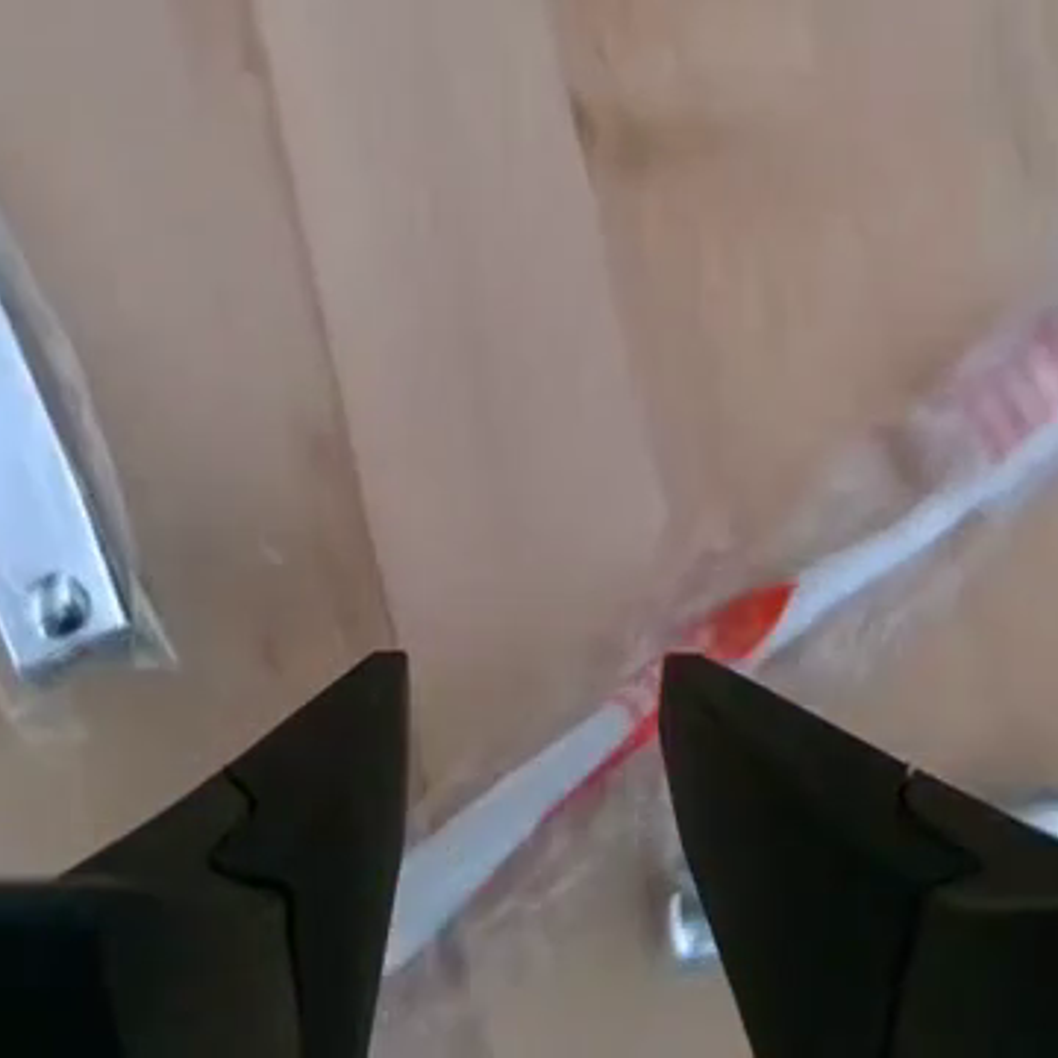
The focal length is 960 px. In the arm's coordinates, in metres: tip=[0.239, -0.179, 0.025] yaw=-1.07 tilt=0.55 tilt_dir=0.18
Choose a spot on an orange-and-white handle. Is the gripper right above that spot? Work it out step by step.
Orange-and-white handle: pixel (797, 601)
Spot straight below the gripper: (481, 704)
Error right in the image ≈ 0.051 m
Error up in the image ≈ 0.016 m
Image right, in the arm's axes = (cos(yaw), sin(yaw)) = (cos(-1.07), sin(-1.07)) = (0.480, -0.877)
Image up, in the arm's axes = (-sin(yaw), cos(yaw)) = (0.877, 0.480)
Move = error right · image right + error up · image up = 0.051 · (0.480, -0.877) + 0.016 · (0.877, 0.480) = (0.039, -0.037) m
New position = tip + move = (0.239, -0.179) + (0.039, -0.037) = (0.278, -0.216) m
Distance to move = √(0.039² + (-0.037)²) = 0.054 m
Lined up (within 0.02 m)? 0.054 ≥ 0.02, so no
